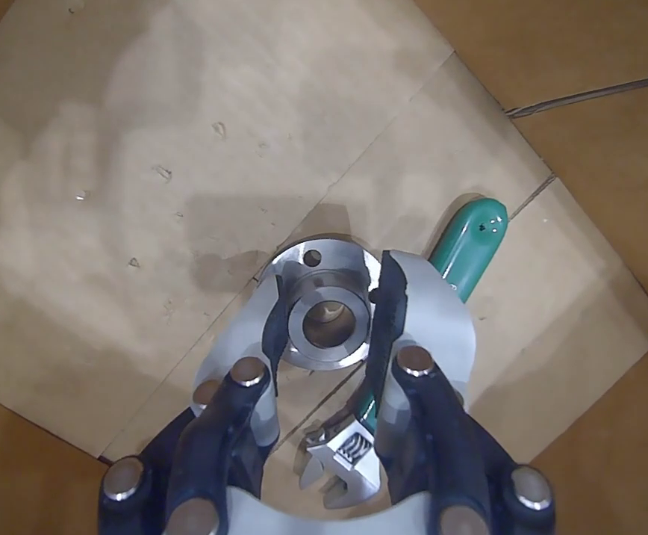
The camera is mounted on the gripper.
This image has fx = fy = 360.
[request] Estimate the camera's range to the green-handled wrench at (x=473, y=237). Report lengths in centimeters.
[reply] 13.9 cm
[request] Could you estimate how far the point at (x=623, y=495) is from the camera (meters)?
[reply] 0.138 m
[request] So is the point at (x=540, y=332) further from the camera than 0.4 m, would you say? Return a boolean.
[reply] false
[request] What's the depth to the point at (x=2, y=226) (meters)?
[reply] 0.128 m
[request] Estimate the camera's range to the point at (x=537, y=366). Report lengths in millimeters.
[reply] 168 mm
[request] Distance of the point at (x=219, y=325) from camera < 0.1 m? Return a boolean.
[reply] false
